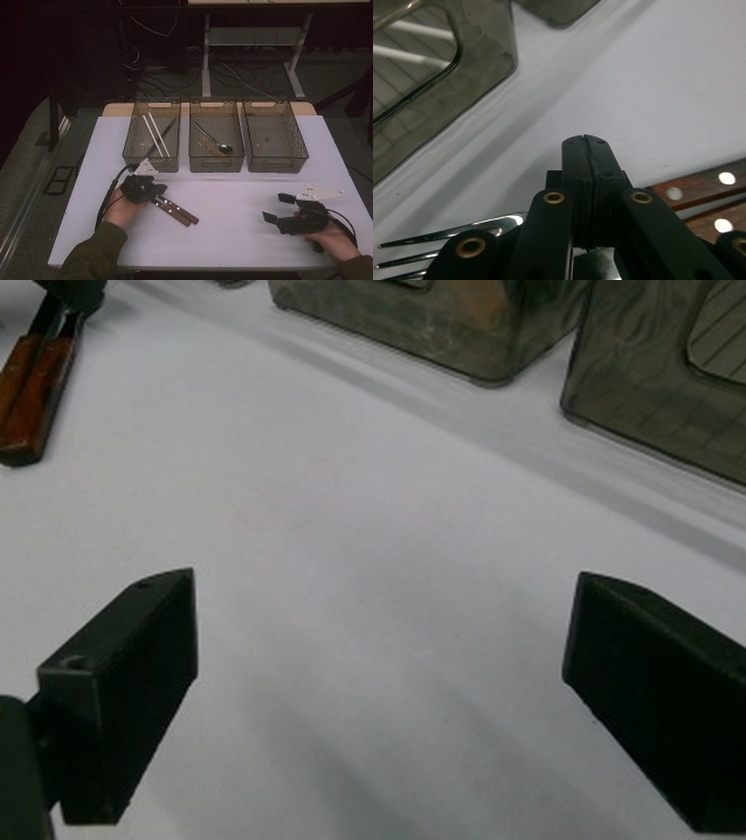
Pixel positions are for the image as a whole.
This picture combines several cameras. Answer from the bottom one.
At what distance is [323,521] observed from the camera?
0.17 metres

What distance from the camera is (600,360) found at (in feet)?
0.56

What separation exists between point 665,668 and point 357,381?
179 millimetres

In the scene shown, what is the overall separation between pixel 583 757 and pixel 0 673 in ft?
0.53

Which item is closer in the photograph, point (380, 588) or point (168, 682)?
point (168, 682)

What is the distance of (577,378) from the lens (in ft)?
0.60

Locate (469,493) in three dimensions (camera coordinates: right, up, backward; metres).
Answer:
(0.032, 0.022, -0.174)

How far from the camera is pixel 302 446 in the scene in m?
0.20

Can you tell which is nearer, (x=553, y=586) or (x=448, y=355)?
(x=553, y=586)

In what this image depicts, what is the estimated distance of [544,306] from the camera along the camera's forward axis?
19.9cm

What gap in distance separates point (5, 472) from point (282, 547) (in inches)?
5.39

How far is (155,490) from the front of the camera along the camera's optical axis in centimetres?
18.7

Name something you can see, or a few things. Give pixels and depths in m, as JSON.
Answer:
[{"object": "handles", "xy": [28, 393], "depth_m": 0.223}]

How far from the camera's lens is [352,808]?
11.5 cm

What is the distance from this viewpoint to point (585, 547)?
157mm

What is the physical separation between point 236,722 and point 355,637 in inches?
1.52

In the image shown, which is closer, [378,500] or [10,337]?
[378,500]

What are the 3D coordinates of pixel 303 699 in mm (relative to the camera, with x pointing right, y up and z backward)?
(-18, -36, -132)
